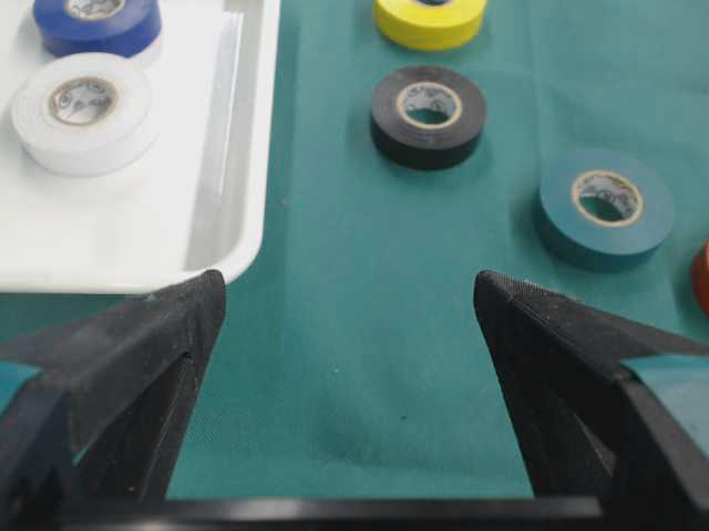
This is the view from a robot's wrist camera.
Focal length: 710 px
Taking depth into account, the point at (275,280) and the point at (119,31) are 0.189 m apart.
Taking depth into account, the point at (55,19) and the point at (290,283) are 0.225 m apart.
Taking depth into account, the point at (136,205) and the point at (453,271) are 0.174 m apart.
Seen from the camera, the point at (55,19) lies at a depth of 0.425 m.
